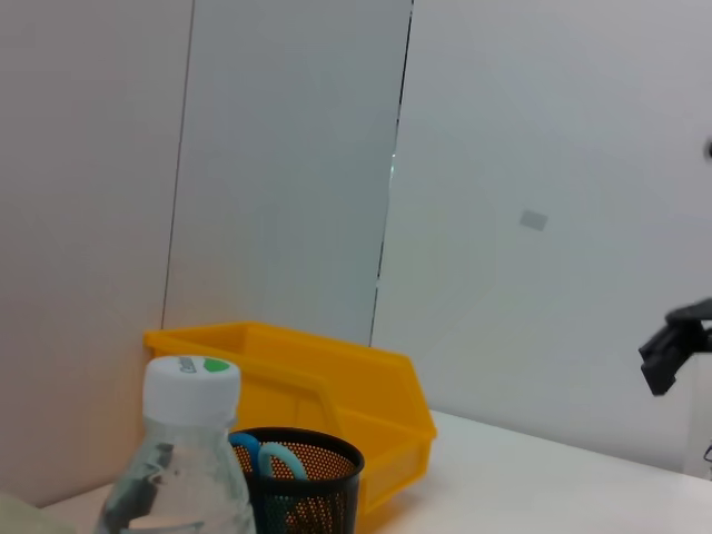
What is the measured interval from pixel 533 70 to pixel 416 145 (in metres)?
0.172

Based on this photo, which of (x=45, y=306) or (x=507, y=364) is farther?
(x=507, y=364)

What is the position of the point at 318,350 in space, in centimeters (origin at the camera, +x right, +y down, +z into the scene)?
(-2.8, 7.6, 63.1)

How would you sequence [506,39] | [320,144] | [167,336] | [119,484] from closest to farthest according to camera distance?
[119,484] < [167,336] < [320,144] < [506,39]

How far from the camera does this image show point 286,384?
50.0 centimetres

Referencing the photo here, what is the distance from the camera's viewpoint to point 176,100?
56.4 cm

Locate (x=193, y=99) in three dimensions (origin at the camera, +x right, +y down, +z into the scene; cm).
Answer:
(-13.2, -14.5, 58.1)

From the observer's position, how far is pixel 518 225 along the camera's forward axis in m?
0.856

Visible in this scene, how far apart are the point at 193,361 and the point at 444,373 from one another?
700 millimetres

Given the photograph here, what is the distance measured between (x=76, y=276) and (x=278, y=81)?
0.294 m

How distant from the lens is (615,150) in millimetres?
808

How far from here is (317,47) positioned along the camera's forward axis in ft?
2.409

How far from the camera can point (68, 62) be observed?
0.471 meters

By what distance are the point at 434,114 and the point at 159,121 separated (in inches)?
17.66

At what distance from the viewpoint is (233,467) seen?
0.762 ft

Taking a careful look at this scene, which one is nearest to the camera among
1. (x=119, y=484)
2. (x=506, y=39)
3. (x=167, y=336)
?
(x=119, y=484)

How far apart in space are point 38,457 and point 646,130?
710 mm

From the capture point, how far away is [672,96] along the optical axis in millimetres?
783

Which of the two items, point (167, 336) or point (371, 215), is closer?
point (167, 336)

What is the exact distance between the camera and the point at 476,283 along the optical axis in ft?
2.886

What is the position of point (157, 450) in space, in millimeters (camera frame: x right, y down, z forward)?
(-62, 59, 223)

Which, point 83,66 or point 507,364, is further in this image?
point 507,364

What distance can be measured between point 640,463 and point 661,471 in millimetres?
36
